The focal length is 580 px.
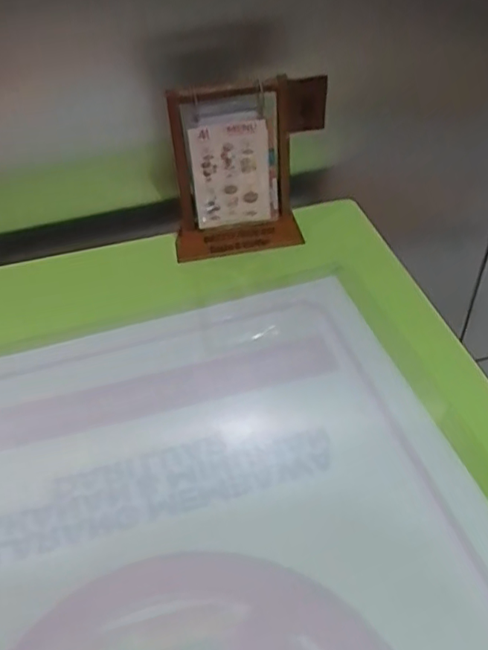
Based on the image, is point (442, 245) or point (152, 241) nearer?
point (152, 241)

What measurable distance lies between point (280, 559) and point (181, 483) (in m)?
0.121

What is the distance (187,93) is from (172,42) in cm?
18.3

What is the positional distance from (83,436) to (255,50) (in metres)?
0.706

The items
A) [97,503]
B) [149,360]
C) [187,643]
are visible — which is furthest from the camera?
[149,360]

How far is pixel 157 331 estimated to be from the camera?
70.8cm

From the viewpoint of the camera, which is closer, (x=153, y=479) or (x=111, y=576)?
(x=111, y=576)

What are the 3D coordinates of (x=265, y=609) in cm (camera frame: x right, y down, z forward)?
(1.7, 22.9, 45.5)

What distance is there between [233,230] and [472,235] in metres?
0.574

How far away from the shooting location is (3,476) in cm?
57.1

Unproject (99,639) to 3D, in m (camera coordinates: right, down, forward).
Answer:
(-0.117, 0.254, 0.451)

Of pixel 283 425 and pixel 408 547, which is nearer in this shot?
pixel 408 547

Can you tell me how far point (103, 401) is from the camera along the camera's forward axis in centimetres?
63.4

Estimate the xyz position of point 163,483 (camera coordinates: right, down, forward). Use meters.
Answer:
(-0.079, 0.155, 0.554)

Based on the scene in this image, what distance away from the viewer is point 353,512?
0.506 meters

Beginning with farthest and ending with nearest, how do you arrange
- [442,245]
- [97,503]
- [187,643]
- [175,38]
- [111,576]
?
[442,245] > [175,38] > [97,503] > [111,576] > [187,643]

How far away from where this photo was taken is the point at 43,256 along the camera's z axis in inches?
34.43

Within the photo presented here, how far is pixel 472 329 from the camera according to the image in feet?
4.318

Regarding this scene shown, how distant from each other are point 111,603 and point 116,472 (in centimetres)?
12.7

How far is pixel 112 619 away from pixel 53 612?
0.054 metres

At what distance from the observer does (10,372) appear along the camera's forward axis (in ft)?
2.209

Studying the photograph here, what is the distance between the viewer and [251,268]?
82.5cm

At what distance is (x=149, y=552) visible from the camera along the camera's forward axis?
50.5 cm
